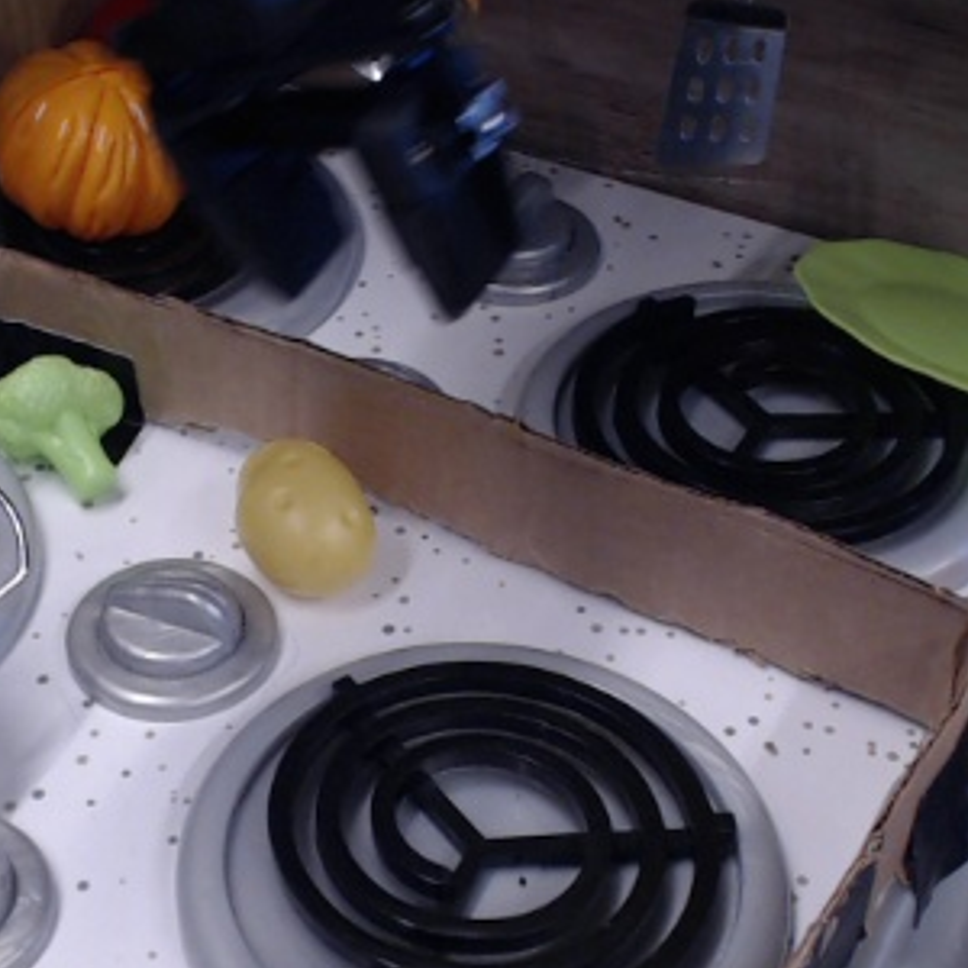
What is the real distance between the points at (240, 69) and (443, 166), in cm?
4.5
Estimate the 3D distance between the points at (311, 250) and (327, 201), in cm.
1.2
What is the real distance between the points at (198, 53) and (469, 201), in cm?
6.3
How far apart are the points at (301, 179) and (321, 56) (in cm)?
7.0
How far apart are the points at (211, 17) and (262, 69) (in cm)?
1.4
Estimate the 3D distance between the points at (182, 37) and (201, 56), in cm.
0.5
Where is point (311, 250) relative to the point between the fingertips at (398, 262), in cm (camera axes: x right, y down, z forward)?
-2.0, -0.6, 1.6
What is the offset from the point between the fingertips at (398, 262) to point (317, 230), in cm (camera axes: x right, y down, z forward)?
-1.8, -1.1, 1.6
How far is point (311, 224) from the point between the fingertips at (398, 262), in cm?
2.7
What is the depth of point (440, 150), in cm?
38.2
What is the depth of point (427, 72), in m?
0.372
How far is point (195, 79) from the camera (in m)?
0.425
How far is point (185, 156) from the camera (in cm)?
42.6
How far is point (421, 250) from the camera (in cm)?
39.8
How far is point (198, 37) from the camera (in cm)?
39.3
